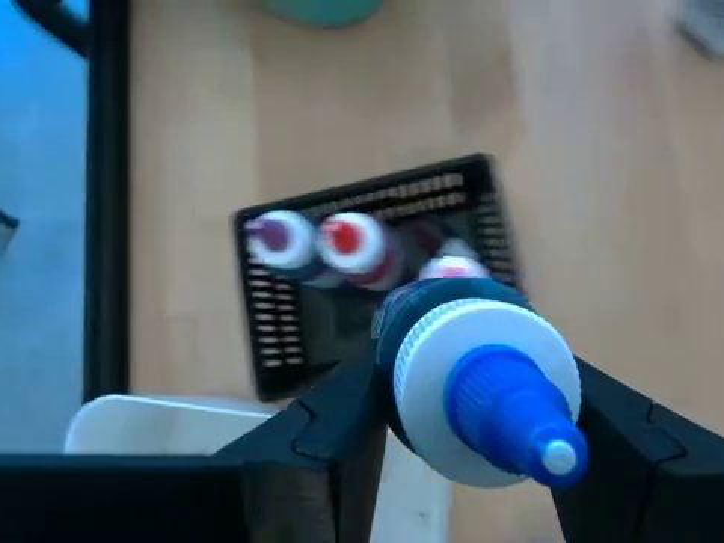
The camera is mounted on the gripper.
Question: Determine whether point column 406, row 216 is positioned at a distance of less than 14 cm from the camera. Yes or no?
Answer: No

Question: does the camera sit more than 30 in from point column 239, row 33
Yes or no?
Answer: No

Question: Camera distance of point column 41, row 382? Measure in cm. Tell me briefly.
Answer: Looking through the camera, point column 41, row 382 is about 132.9 cm away.

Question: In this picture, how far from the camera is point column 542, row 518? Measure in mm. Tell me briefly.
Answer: In this image, the depth of point column 542, row 518 is roughly 279 mm.

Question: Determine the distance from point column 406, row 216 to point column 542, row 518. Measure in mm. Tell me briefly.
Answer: Measured point to point, point column 406, row 216 and point column 542, row 518 are 201 mm apart.

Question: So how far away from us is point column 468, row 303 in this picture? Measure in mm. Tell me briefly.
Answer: From where the picture was taken, point column 468, row 303 is about 74 mm away.

